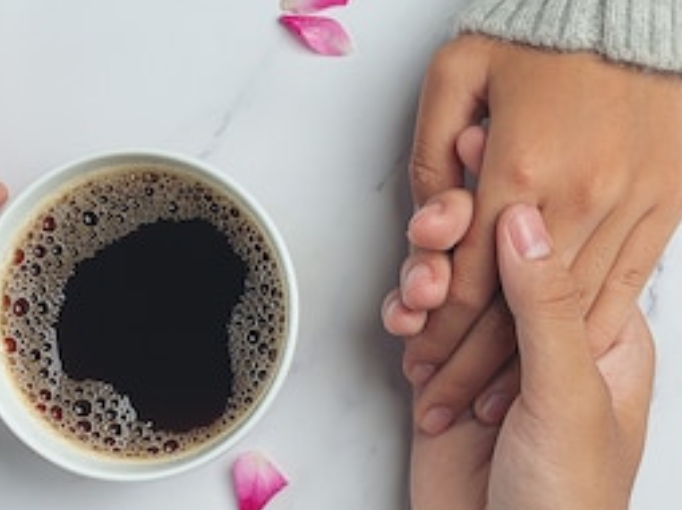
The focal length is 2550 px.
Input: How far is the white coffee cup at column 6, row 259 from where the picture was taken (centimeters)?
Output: Depth: 75.0 cm.
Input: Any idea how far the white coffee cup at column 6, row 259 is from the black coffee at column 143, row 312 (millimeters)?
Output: Roughly 44 mm.
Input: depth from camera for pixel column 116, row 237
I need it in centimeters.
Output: Pixel column 116, row 237 sits about 76.1 cm away.
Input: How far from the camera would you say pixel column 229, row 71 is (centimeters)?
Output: Around 80.4 cm.
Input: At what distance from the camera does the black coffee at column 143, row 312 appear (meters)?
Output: It's about 0.765 m away.
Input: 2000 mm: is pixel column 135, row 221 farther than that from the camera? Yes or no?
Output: No.
